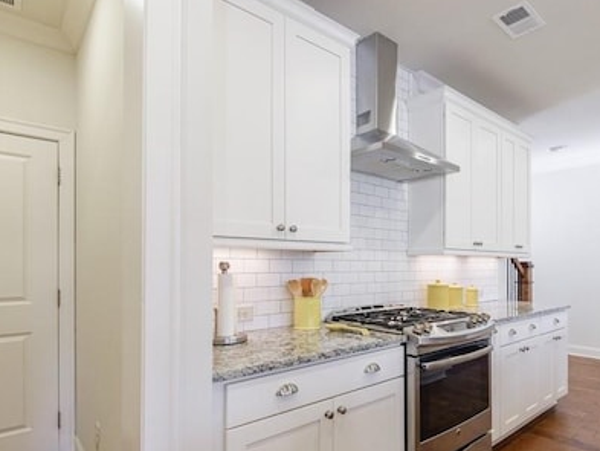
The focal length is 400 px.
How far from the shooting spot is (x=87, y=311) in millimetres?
2425

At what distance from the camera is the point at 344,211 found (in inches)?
86.1

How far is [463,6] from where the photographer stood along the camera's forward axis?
238cm

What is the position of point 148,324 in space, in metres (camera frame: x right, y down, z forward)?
(-0.43, 0.29, 1.19)

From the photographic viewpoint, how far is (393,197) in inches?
118

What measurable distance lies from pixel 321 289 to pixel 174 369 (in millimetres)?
1155

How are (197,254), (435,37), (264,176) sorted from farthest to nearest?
(435,37) > (264,176) > (197,254)

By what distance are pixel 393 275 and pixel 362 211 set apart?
0.55m

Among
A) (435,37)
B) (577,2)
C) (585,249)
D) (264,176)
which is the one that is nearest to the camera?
(264,176)

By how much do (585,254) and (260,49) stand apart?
535 centimetres

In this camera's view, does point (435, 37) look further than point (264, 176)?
Yes

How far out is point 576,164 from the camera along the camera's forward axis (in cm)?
545

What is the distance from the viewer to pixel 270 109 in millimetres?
1963

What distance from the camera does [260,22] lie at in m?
1.97

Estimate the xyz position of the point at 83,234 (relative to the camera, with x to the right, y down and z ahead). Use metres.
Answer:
(-1.30, 0.07, 2.59)

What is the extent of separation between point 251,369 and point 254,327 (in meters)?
0.80

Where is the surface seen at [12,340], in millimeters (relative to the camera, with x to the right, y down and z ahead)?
(-1744, 721, 2601)

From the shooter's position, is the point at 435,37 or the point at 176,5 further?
the point at 435,37

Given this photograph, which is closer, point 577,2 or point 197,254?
point 197,254

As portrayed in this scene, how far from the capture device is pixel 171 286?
123cm

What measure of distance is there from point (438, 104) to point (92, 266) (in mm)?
2487

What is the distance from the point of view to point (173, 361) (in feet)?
3.96

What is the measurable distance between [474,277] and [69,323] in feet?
10.7
